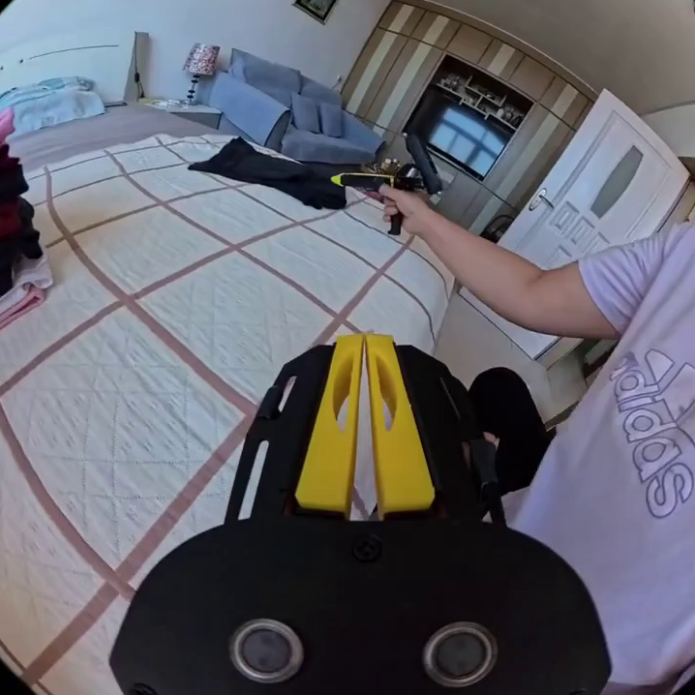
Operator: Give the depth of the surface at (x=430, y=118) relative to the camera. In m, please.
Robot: Around 2.847 m.
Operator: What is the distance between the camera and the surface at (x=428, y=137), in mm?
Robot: Around 2969 mm.
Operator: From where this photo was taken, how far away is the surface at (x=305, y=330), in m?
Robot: Around 0.350 m.
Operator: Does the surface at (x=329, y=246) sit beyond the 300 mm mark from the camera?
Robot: Yes.
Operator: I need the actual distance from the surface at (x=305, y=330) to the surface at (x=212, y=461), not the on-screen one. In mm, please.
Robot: Around 197 mm.
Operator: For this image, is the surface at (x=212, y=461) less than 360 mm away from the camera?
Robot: Yes.
